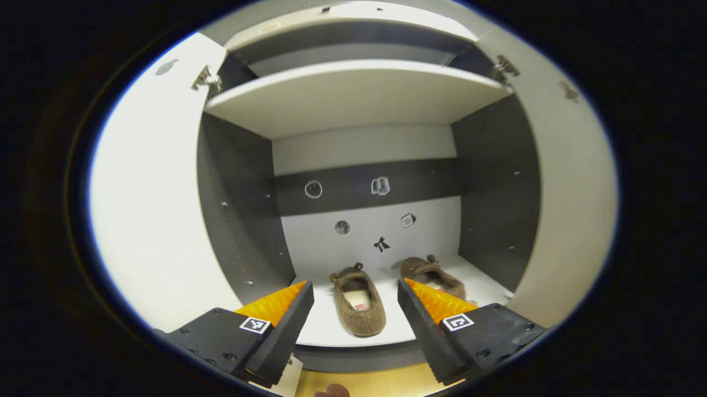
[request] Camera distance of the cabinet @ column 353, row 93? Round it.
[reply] 23 cm
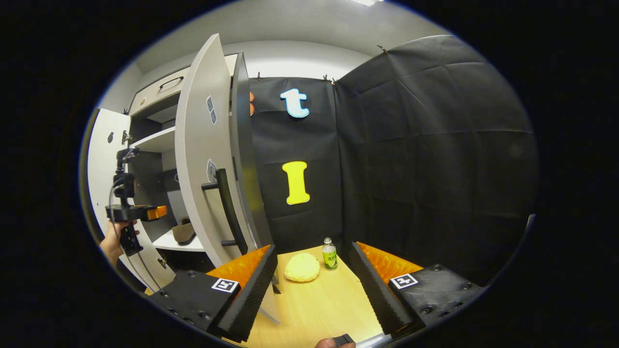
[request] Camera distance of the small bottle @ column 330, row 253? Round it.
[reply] 61 cm
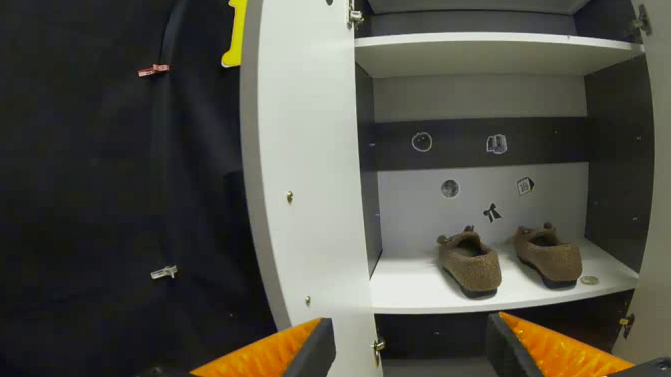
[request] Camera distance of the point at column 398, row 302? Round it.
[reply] 47 cm
